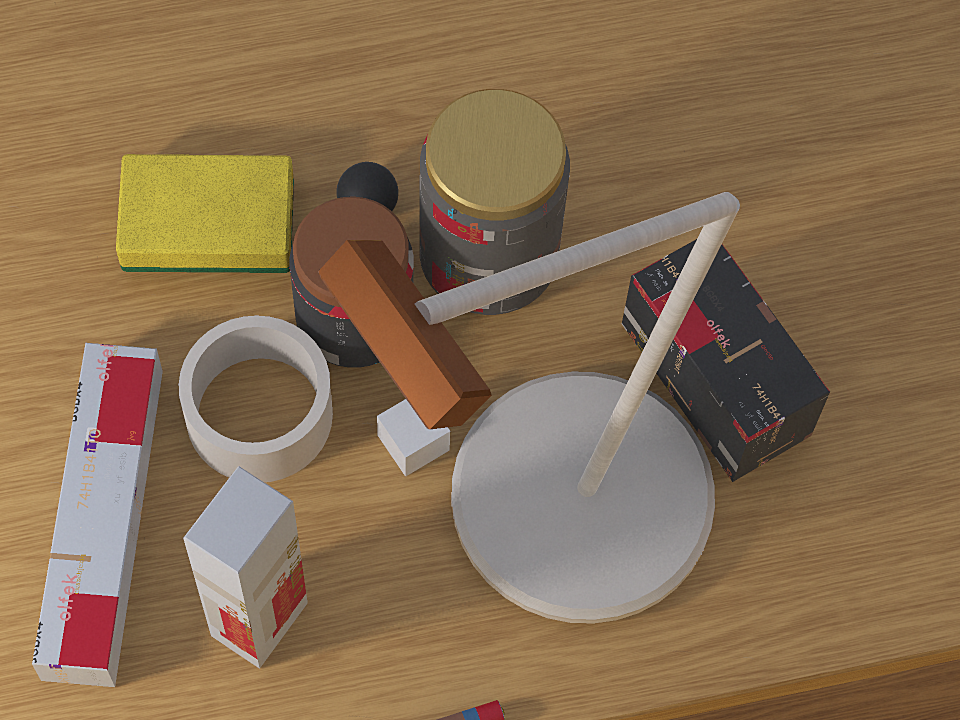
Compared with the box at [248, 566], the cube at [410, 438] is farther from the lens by 0.2 m.
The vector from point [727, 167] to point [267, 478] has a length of 0.4 m.
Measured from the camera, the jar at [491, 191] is 1.3 m away.
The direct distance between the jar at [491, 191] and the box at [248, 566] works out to 0.3 m.
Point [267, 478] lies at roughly 1.4 m from the camera.
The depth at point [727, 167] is 1.5 m.
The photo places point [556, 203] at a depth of 1.3 m.
